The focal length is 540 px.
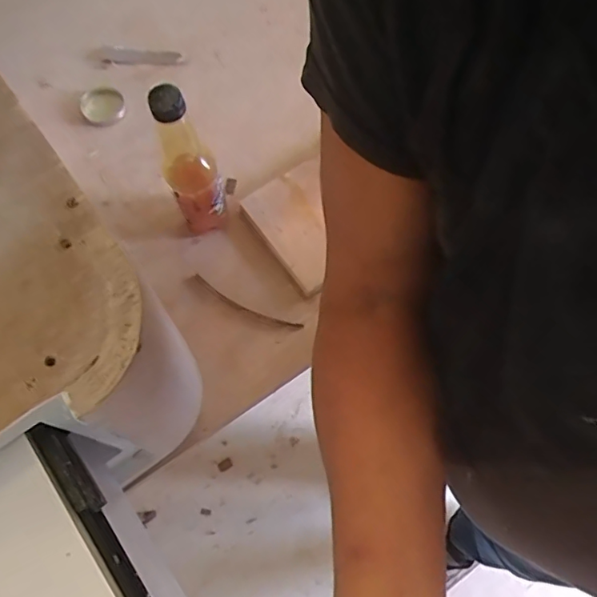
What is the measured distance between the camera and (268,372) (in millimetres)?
592

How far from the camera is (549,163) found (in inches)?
7.45

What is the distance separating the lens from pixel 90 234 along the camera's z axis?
358 millimetres

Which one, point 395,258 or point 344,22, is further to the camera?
point 395,258

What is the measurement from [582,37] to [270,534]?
1288 mm

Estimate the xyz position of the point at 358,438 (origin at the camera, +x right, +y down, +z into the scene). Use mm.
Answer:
(36, 85, 330)

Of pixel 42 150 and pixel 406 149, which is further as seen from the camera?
pixel 42 150

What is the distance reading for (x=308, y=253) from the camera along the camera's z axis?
617 millimetres

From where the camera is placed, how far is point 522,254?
0.699 ft

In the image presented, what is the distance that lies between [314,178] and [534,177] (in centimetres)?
48.6

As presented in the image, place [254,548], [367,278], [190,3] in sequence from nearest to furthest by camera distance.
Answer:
1. [367,278]
2. [190,3]
3. [254,548]

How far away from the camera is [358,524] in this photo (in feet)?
1.043

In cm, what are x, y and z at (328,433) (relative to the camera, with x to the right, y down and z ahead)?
(1.9, 8.7, 35.2)

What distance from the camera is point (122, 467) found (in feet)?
1.706

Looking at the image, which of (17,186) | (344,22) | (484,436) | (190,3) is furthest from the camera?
(190,3)

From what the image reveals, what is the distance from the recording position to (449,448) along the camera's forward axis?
1.086ft

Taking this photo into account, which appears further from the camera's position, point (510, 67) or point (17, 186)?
point (17, 186)

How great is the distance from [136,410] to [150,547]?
3.224ft

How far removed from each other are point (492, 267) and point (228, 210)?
45.9 centimetres

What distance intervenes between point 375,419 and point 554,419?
11.1 centimetres

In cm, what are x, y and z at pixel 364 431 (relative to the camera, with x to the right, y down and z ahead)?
(4.0, 8.1, 32.9)

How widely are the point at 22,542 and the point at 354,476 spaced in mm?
200

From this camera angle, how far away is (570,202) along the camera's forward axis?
0.189 m
